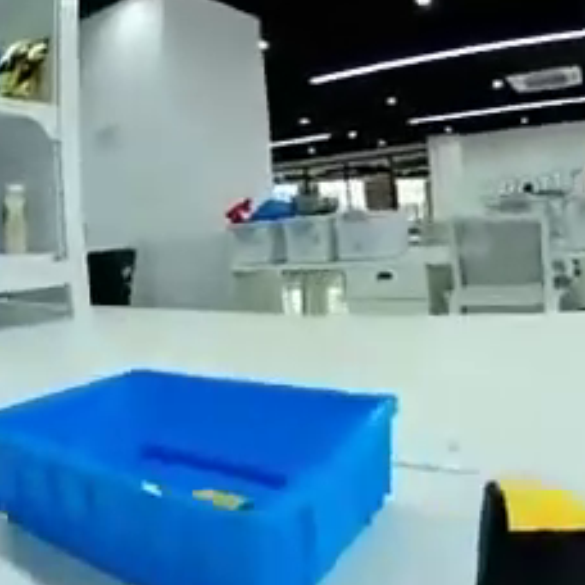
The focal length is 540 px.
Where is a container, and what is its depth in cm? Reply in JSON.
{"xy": [370, 234], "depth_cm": 260.4}
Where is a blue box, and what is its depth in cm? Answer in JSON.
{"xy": [245, 558], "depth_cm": 19.1}
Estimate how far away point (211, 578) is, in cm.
20.3
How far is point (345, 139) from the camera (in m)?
5.99
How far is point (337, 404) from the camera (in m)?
0.33
